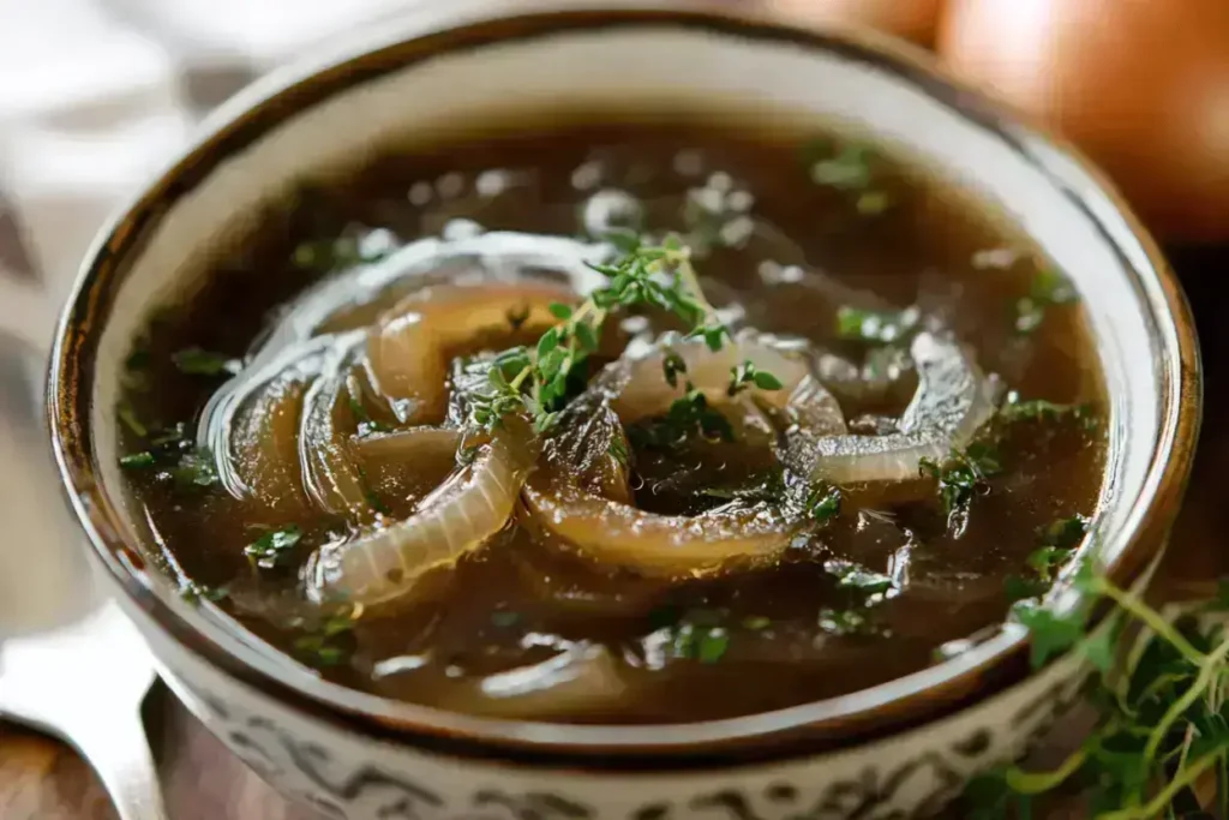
depth to the soup - 26.5 centimetres.
depth to the spot at pixel (414, 648) - 24.7 centimetres.
depth to the herb garnish at (582, 334) - 26.1 centimetres.
